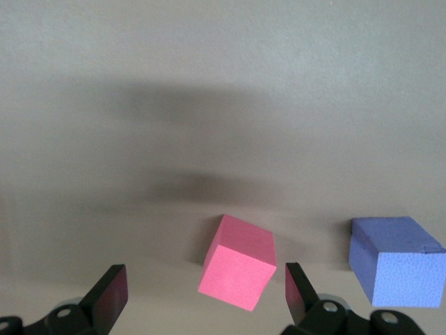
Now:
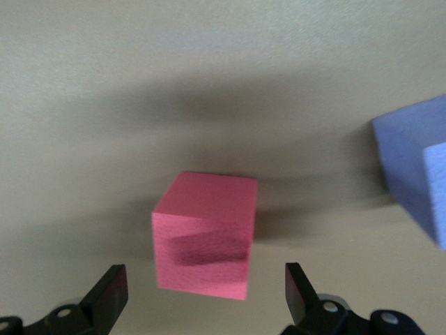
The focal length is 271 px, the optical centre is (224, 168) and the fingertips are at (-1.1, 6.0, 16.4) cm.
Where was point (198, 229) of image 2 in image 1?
[241, 261]
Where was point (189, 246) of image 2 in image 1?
[230, 270]
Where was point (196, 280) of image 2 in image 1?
[225, 292]
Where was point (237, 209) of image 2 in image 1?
[265, 254]
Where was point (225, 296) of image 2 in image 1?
[240, 306]
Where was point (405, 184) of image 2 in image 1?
[362, 264]
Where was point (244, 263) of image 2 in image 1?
[262, 288]
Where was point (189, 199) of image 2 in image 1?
[235, 239]
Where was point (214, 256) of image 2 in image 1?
[244, 280]
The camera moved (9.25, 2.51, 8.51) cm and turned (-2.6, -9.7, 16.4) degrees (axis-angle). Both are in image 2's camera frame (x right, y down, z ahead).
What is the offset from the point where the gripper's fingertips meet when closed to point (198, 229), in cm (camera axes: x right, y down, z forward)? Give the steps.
In image 1: (241, 261)
Lens distortion: small
With the camera's turn undone = (241, 261) rotated by (2.6, 9.7, -16.4) degrees = (311, 235)
Disparity in x = 311 - 198 = 113 px
Pixels from centre = 311 - 224 = 87 px
Depth = (focal length * move right - pixels from centre * move ahead) / disparity = (271 * 9.25 - 87 * 8.51) / 113 = (2506.75 - 740.37) / 113 = 1766.38 / 113 = 15.6 cm
Right of the camera = (x - centre x) * depth / focal length = (198 - 224) * 15.6 / 271 = -1.5 cm
Down from the camera = (y - centre y) * depth / focal length = (229 - 168) * 15.6 / 271 = 3.5 cm
From the fingertips = (right, down, depth) - fingertips = (-1.5, 3.5, 15.6) - (-1.1, 6.0, 16.4) = (-0.4, -2.5, -0.8) cm
Between the fingers? no
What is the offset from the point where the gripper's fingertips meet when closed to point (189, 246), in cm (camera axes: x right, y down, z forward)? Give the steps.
In image 1: (230, 270)
Lens distortion: small
With the camera's turn undone = (230, 270) rotated by (2.6, 9.7, -16.4) degrees = (303, 246)
Disparity in x = 303 - 189 = 114 px
Pixels from centre = 303 - 224 = 79 px
Depth = (focal length * move right - pixels from centre * move ahead) / disparity = (271 * 9.25 - 79 * 8.51) / 114 = (2506.75 - 672.29) / 114 = 1834.46 / 114 = 16.1 cm
Right of the camera = (x - centre x) * depth / focal length = (189 - 224) * 16.1 / 271 = -2.1 cm
Down from the camera = (y - centre y) * depth / focal length = (246 - 168) * 16.1 / 271 = 4.6 cm
From the fingertips = (right, down, depth) - fingertips = (-2.1, 4.6, 16.1) - (-1.1, 6.0, 16.4) = (-1.0, -1.4, -0.3) cm
Between the fingers? maybe
